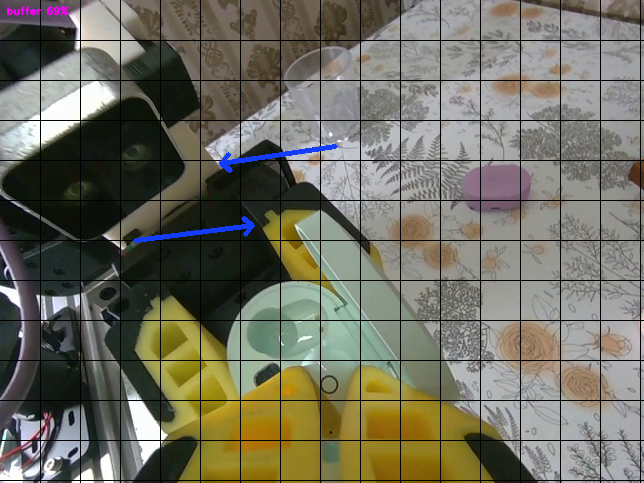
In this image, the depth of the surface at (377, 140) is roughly 48.6 cm.
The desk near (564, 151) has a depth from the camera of 38.8 cm.
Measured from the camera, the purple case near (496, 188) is 35.7 cm away.
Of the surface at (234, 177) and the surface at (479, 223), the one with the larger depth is the surface at (479, 223).
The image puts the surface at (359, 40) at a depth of 73.4 cm.
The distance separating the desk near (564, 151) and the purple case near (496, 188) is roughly 9.6 cm.
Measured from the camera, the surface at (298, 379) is 8.4 cm away.
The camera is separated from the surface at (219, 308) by 17.2 cm.
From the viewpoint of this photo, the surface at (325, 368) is 10.7 cm away.
